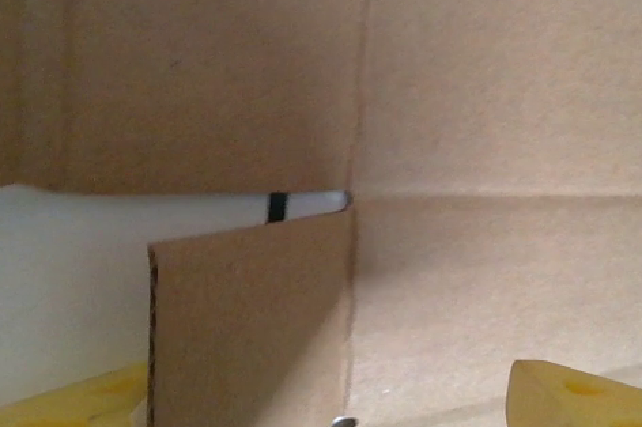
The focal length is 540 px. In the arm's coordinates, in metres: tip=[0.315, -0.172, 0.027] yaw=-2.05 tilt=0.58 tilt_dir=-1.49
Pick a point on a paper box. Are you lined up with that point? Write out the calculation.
Paper box: at (501, 70)
Spot straight below the gripper: (317, 357)
Offset right in the picture ≈ 0.049 m
Offset up in the picture ≈ 0.056 m
Picture right, in the arm's axes = (cos(yaw), sin(yaw)) = (cos(-2.05), sin(-2.05)) = (-0.461, -0.887)
Picture up, in the arm's axes = (-sin(yaw), cos(yaw)) = (0.887, -0.461)
Move = offset right × picture right + offset up × picture up = 0.049 × (-0.461, -0.887) + 0.056 × (0.887, -0.461) = (0.027, -0.069) m
Target = tip + move = (0.315, -0.172) + (0.027, -0.069) = (0.342, -0.241) m
Length of the move = √(0.027² + (-0.069)²) = 0.074 m
Lined up (within 0.02 m)? 0.074 ≥ 0.02, so no
